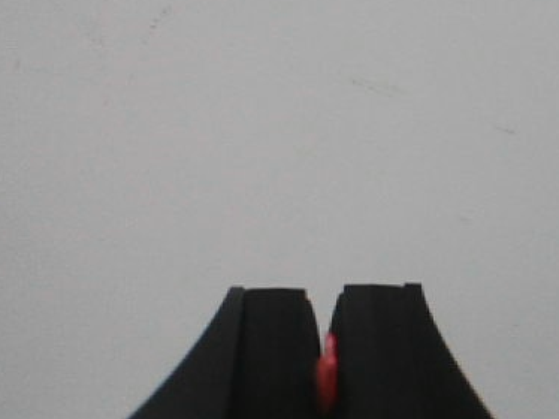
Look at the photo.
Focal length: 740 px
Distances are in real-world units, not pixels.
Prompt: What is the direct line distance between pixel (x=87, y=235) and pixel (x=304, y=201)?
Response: 8.7 in.

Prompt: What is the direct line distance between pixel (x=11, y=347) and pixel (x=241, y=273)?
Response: 8.8 in.

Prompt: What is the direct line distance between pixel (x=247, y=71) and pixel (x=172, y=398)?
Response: 27.7 in.

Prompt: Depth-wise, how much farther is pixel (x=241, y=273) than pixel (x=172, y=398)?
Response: 26.8 in.

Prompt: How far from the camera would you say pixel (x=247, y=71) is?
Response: 30.4 in.

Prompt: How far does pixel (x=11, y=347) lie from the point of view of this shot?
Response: 27.9 in.

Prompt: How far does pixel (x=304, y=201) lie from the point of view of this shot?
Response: 31.0 in.

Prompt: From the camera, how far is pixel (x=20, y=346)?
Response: 28.0 in.

